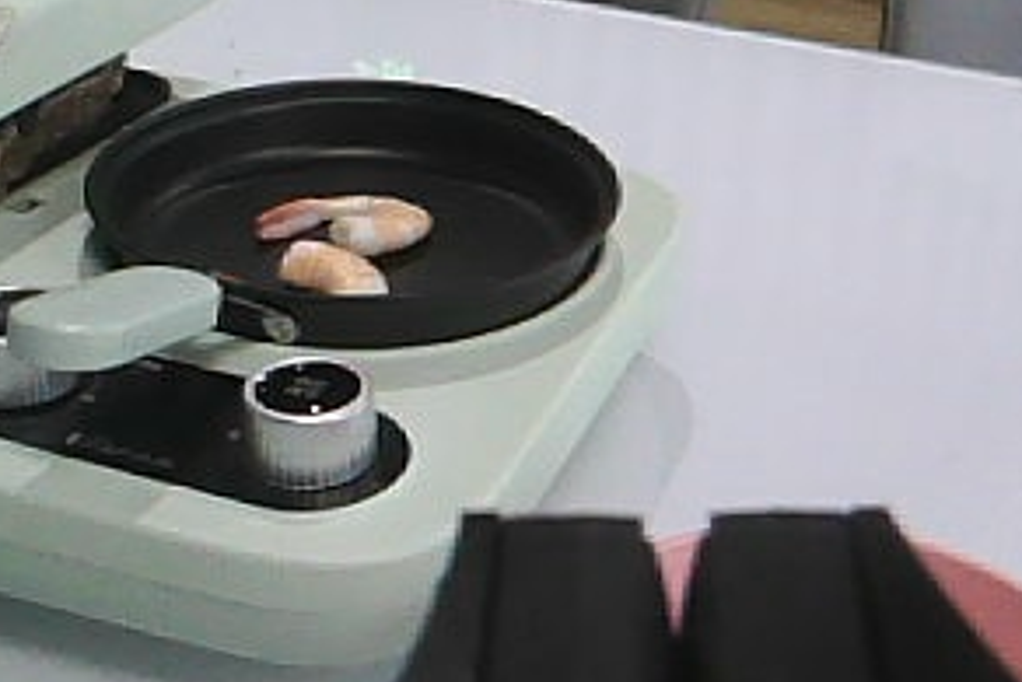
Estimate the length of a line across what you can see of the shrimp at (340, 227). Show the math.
True size ≈ 5.5 cm
Endpoints: (257, 227), (432, 227)
Size in pixels = 432 − 257 = 175 px
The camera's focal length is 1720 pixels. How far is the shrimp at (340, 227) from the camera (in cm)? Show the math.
Depth = focal length × true size / size in pixels = 1720 × 5.5 / 175 = 54.1 cm
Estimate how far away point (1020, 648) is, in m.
0.41
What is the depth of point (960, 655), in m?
0.09
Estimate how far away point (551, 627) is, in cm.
10.0
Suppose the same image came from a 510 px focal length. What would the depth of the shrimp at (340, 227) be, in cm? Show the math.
Depth = focal length × true size / size in pixels = 510 × 5.5 / 175 = 16.0 cm
